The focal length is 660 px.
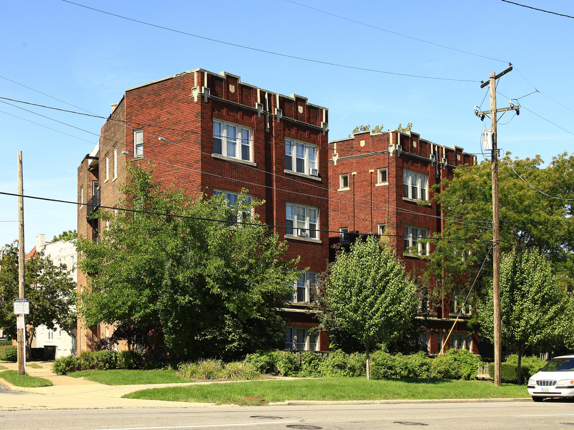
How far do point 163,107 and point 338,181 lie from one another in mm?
15143

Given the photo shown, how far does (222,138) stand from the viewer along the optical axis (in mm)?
31884

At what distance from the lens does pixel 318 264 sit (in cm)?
3499

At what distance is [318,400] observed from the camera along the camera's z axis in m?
20.1

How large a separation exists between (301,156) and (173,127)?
7.50 metres

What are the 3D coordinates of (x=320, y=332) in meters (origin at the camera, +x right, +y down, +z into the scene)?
(1.76, 6.12, 34.39)

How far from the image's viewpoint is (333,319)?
2913 centimetres

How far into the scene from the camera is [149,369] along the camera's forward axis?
27.6 m

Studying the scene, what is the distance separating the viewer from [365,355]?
28569mm

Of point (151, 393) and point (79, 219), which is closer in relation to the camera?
point (151, 393)

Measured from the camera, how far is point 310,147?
36.1 meters

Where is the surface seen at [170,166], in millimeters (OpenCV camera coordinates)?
(-5530, -2278, 31293)

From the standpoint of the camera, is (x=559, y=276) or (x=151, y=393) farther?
(x=559, y=276)

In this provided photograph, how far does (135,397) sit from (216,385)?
2803 mm

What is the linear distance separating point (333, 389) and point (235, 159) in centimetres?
1412

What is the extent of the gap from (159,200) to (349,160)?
62.2ft

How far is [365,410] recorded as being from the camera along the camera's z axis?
17688 mm

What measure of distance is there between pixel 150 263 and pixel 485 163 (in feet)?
71.4

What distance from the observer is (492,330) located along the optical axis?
30.7 meters

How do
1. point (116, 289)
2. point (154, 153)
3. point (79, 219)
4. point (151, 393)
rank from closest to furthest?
point (151, 393)
point (116, 289)
point (154, 153)
point (79, 219)

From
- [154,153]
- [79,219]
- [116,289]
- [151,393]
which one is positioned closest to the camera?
[151,393]

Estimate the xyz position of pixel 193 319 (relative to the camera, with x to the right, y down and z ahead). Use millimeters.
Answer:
(-3696, 4144, 26123)

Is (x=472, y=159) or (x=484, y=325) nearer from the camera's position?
(x=484, y=325)
